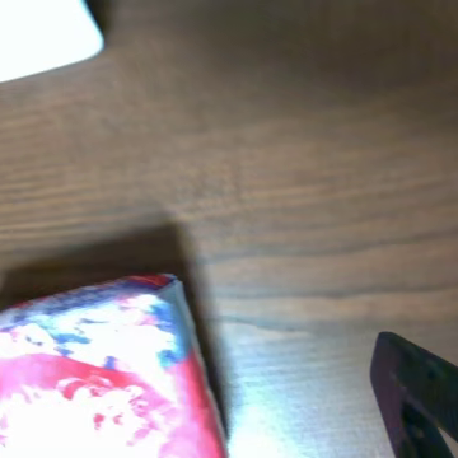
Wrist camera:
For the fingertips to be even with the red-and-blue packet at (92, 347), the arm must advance 8.7 cm.
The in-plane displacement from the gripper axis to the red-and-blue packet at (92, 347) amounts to 3.9 cm to the left and 6.6 cm down.
